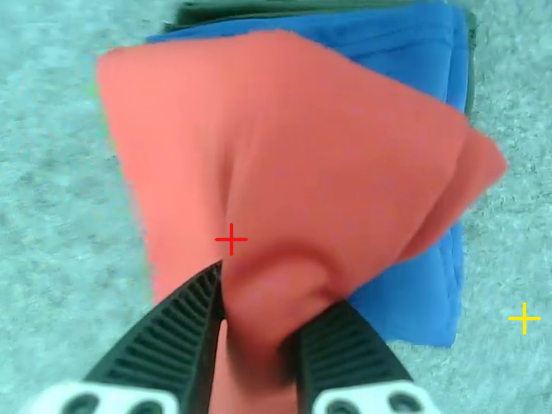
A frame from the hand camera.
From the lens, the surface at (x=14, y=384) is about 24.6 cm away.
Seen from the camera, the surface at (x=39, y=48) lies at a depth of 21.4 cm.
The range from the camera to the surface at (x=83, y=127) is 22.1 cm.
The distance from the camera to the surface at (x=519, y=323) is 24.8 cm.
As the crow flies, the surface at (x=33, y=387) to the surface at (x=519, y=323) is 31.3 cm.
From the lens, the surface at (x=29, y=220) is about 22.9 cm away.
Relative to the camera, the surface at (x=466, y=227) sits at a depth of 23.6 cm.
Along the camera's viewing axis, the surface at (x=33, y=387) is 24.7 cm out.
